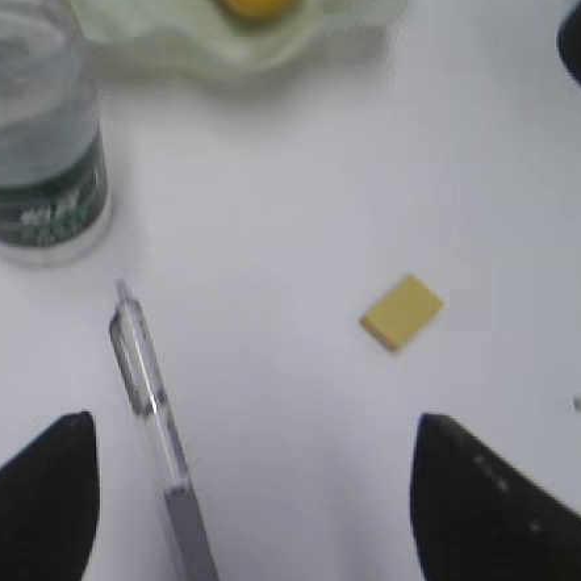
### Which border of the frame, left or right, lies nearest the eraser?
Right

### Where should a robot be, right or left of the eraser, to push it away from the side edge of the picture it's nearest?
Right

